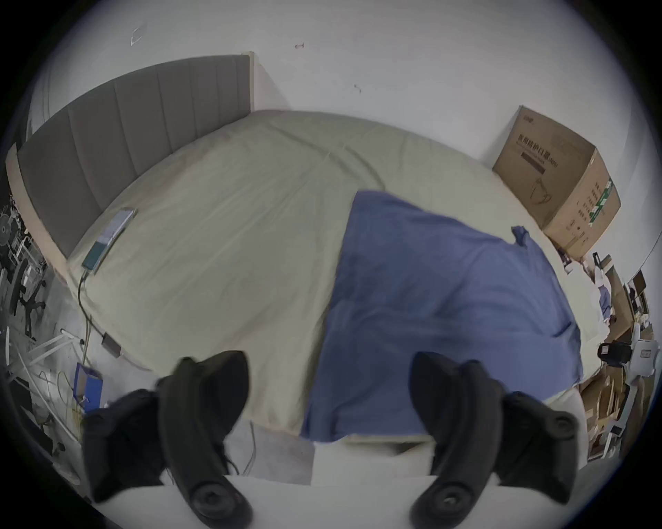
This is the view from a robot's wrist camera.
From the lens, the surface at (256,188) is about 33.7 centimetres away.
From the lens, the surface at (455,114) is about 72.1 centimetres away.
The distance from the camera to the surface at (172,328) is 17.0 centimetres.
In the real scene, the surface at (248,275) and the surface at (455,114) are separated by 125.5 centimetres, point to point.
